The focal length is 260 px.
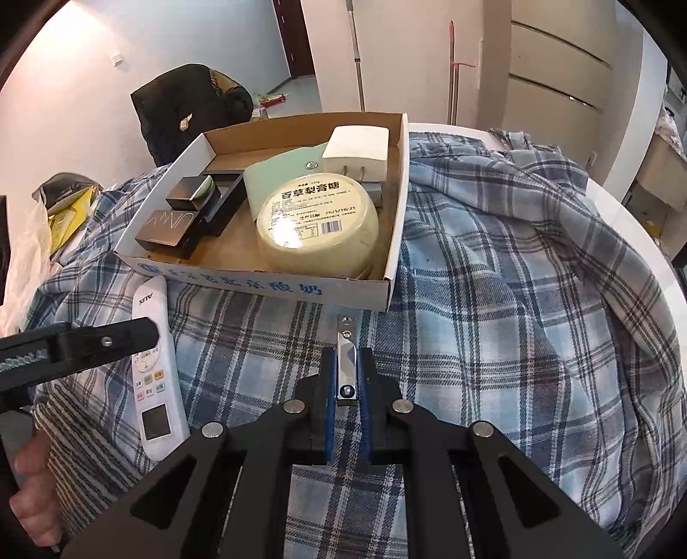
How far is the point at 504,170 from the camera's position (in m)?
0.173

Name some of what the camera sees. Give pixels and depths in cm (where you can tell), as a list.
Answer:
- metal nail clipper (346, 344): 12.3 cm
- remote (150, 370): 13.5 cm
- round white table (636, 232)
- white plug (357, 146): 17.1 cm
- chair (189, 99): 90.3 cm
- box (258, 286): 15.7 cm

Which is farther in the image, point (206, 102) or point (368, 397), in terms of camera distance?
point (206, 102)

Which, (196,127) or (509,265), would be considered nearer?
(509,265)

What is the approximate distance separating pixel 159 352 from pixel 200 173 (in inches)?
8.63

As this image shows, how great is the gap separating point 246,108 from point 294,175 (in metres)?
1.267

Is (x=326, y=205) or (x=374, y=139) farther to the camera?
(x=374, y=139)

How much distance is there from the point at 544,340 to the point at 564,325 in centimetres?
3.9

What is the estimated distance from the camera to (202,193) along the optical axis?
189mm

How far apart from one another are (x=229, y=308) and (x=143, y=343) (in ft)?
0.223

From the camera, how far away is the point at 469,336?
0.141 meters

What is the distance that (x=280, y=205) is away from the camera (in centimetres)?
14.6

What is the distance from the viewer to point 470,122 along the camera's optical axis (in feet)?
3.888

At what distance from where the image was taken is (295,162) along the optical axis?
201 millimetres

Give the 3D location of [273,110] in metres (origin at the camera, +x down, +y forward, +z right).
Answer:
(-1.891, 2.307, -0.740)

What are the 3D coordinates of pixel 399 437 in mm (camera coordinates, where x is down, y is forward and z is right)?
(45, 68, 17)

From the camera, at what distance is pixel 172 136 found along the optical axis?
1016 mm

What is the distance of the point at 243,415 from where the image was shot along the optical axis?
0.435 ft
